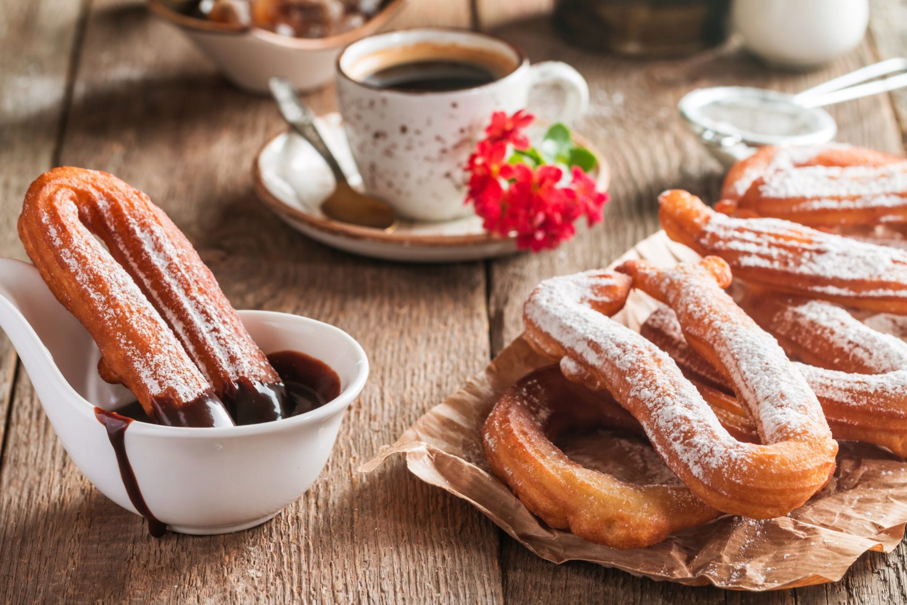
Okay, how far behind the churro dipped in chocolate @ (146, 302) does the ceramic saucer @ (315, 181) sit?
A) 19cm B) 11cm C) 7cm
A) 19cm
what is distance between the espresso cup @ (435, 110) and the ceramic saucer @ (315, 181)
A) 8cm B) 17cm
A) 8cm
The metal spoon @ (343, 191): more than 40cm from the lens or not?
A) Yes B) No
A) Yes
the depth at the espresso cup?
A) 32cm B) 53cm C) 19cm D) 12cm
B) 53cm
